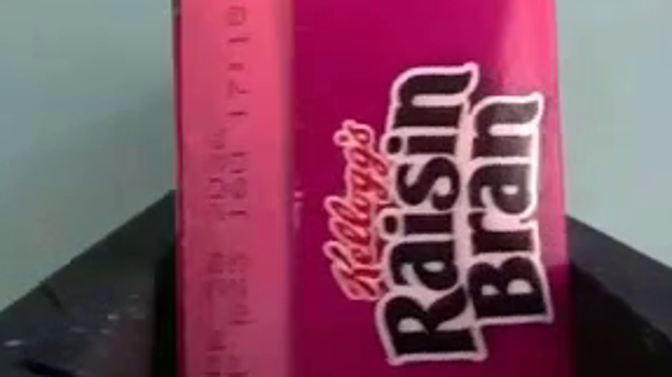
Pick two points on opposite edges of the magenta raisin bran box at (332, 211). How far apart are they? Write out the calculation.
Physical size ≈ 4.1 cm
Edge pixels: (178, 213), (562, 210)
Size in the image = √((562 - 178)² + (213 - 210)²) = 384 px
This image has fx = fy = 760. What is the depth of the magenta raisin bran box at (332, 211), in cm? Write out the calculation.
Distance from the camera = focal length × physical size / size in the image = 760 × 4.1 / 384 = 8.1 cm
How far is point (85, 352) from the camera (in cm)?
6.3
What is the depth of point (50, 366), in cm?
6.0
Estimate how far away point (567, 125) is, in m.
0.199
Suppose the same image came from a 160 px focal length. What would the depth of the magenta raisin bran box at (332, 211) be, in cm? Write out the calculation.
Distance from the camera = focal length × physical size / size in the image = 160 × 4.1 / 384 = 1.7 cm
